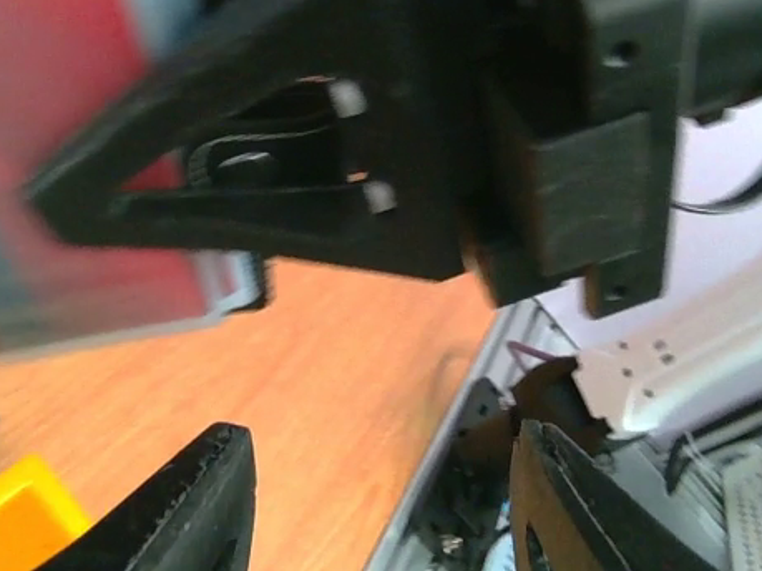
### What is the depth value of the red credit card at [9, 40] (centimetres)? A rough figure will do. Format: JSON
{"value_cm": 10}

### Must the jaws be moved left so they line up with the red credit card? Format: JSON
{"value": true}

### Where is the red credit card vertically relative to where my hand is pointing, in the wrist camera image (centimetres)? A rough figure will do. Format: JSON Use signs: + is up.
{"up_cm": 5}

